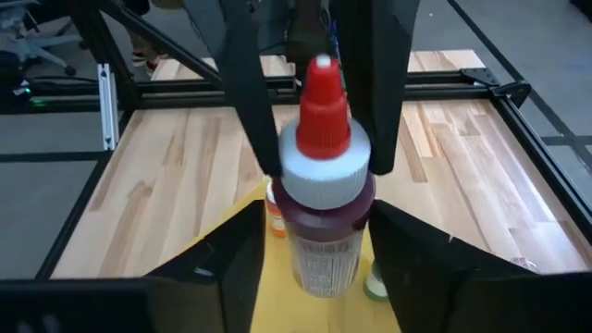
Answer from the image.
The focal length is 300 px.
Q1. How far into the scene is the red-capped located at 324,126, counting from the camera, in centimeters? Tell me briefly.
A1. The red-capped located at 324,126 is at a depth of 7.2 cm.

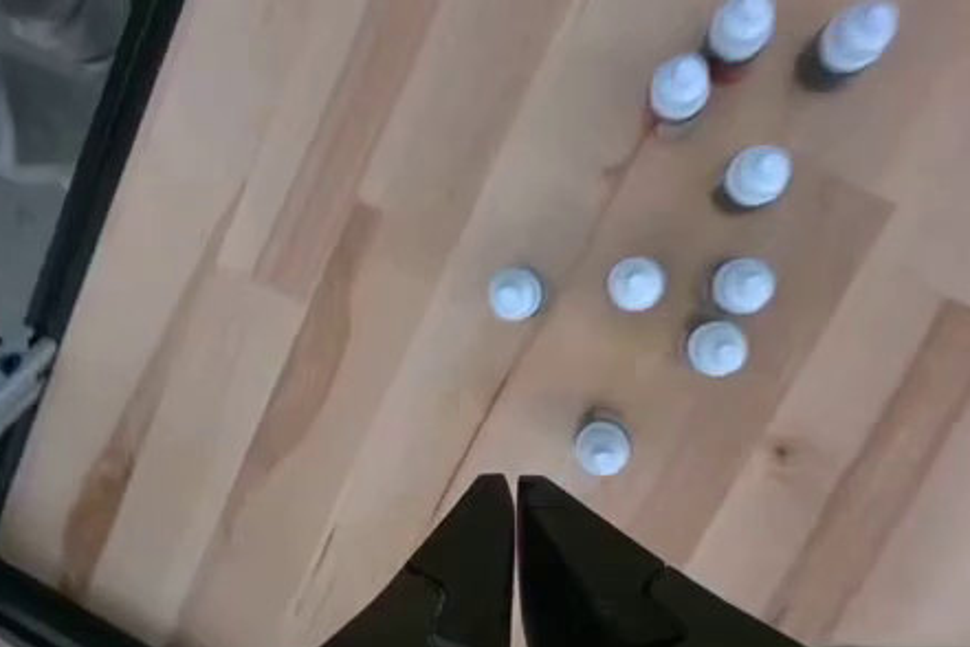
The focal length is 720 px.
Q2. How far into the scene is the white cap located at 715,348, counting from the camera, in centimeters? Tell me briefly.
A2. The white cap located at 715,348 is at a depth of 22.5 cm.

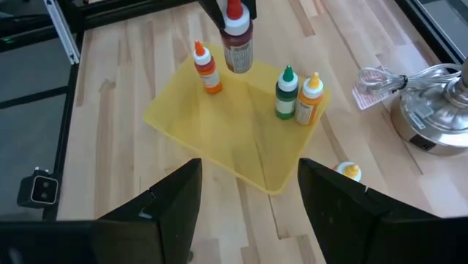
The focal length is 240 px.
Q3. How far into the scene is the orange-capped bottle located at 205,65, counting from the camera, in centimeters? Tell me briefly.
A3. The orange-capped bottle located at 205,65 is at a depth of 39.6 cm.

